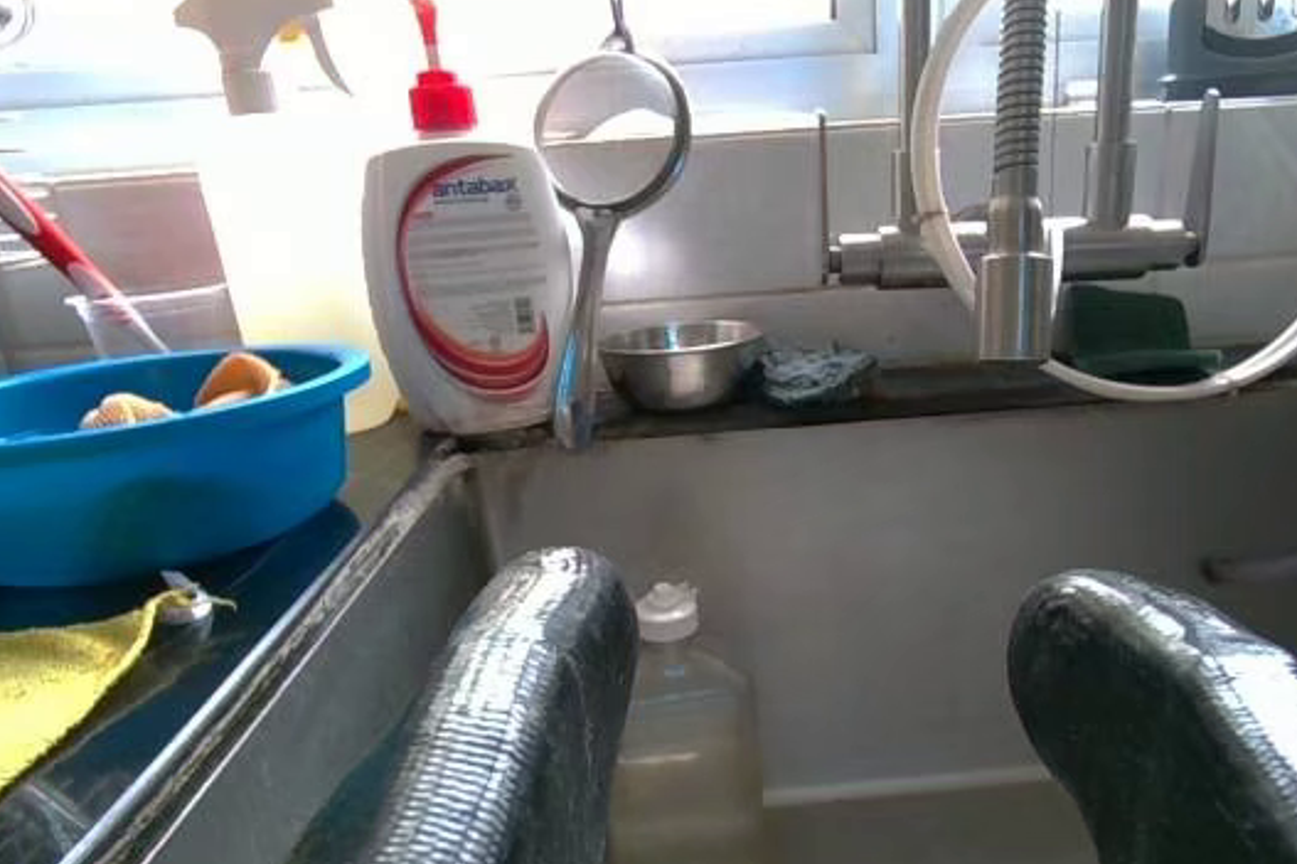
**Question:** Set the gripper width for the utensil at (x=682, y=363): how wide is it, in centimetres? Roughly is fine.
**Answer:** 8

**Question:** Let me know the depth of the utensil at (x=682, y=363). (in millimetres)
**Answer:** 478

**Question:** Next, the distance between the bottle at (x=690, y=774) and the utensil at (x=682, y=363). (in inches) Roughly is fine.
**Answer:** 8

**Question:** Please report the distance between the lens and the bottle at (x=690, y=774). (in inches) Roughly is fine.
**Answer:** 19

